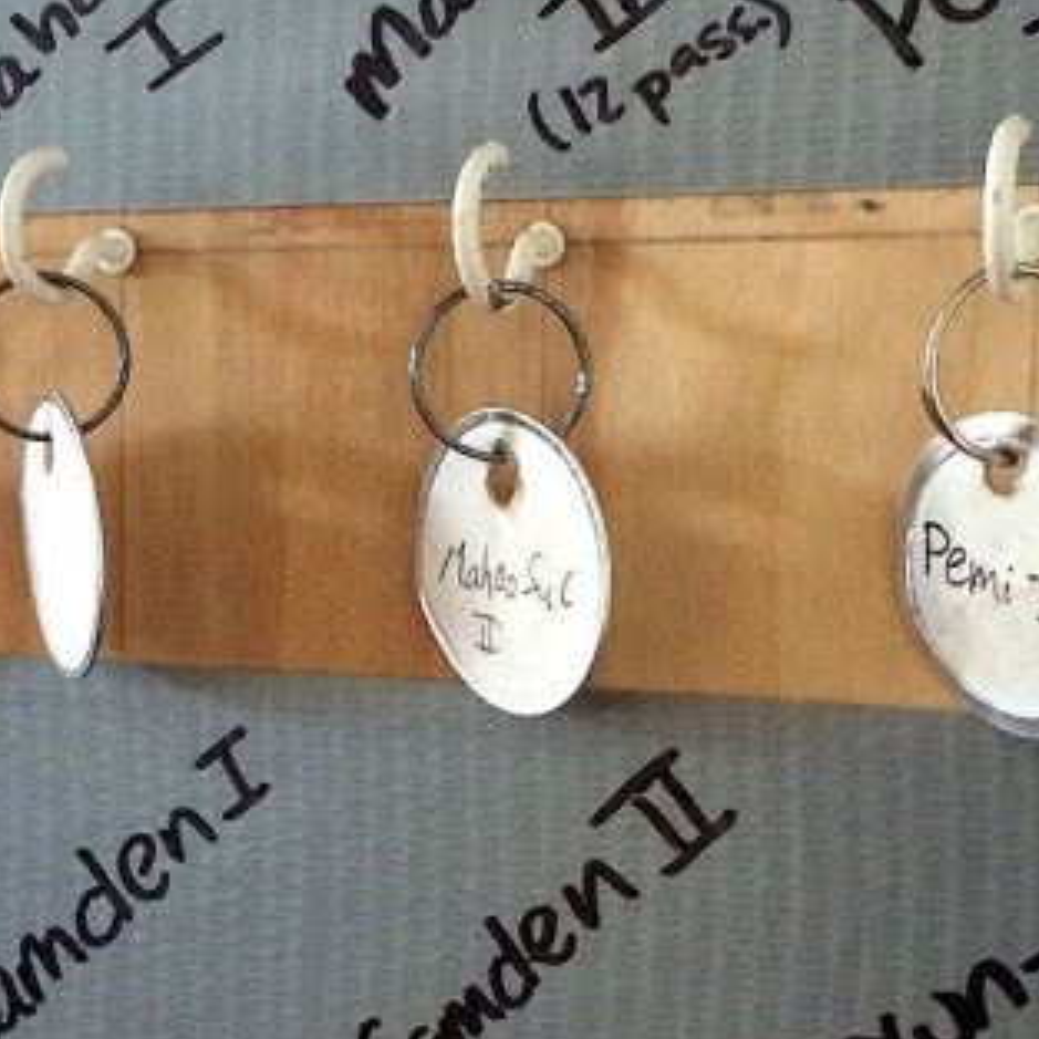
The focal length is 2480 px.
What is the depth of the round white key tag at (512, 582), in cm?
25.5
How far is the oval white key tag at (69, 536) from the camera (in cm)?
26.9
